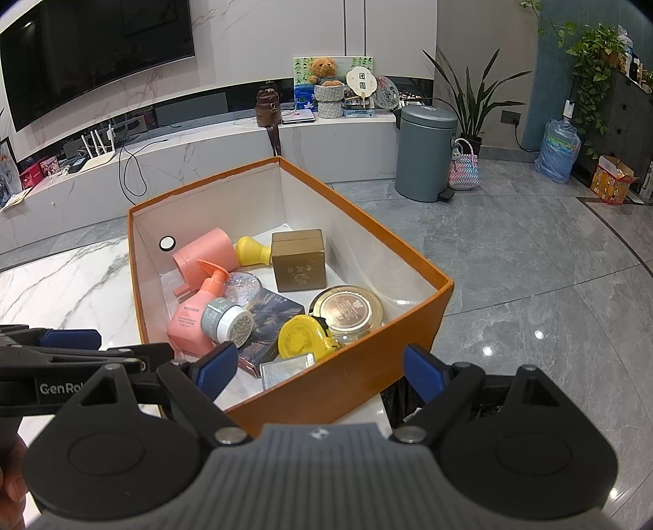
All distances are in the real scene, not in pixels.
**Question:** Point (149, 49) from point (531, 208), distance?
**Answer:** About 1.971 m.

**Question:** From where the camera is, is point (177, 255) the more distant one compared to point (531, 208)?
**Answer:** No.

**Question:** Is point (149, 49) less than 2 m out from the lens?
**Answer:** Yes.

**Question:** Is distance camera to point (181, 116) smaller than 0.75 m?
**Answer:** No.

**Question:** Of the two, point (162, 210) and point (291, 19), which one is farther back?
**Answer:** Point (291, 19).

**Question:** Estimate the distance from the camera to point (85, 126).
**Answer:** About 1.131 m.

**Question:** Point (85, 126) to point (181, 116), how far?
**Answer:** About 0.590 m.

